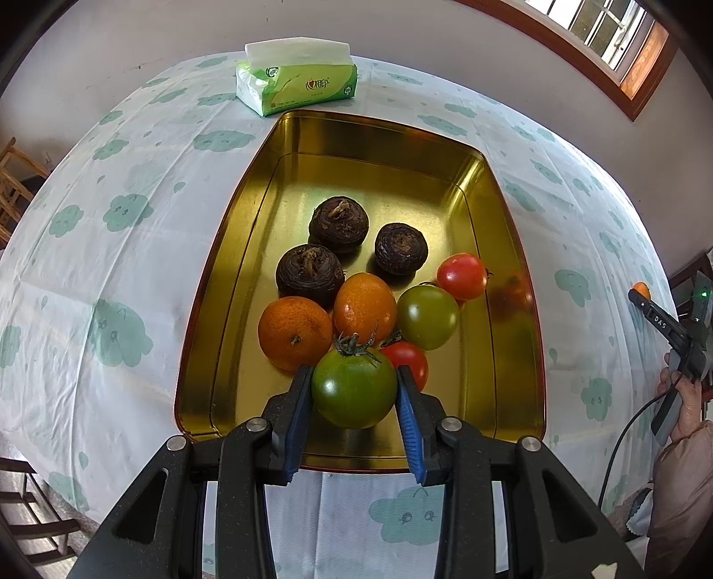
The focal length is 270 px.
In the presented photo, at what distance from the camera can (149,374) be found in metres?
0.13

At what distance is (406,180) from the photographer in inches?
9.01

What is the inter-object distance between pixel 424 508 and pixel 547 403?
4.89 inches

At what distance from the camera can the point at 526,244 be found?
0.753ft

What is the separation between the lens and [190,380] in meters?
0.10

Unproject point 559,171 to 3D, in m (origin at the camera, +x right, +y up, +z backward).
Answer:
(0.364, 0.233, -0.343)

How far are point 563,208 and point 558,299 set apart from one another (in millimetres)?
180

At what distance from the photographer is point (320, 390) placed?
0.10m

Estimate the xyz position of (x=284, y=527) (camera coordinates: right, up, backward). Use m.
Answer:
(-0.038, -0.124, -0.110)

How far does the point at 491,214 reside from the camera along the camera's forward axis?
0.619 feet

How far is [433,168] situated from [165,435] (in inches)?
11.61

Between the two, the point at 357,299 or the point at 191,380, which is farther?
the point at 357,299

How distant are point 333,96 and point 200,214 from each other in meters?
0.23

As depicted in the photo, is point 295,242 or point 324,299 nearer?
point 324,299

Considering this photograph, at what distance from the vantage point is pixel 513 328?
151 millimetres

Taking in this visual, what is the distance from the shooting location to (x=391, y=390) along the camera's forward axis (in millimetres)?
101

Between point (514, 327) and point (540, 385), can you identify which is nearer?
point (540, 385)
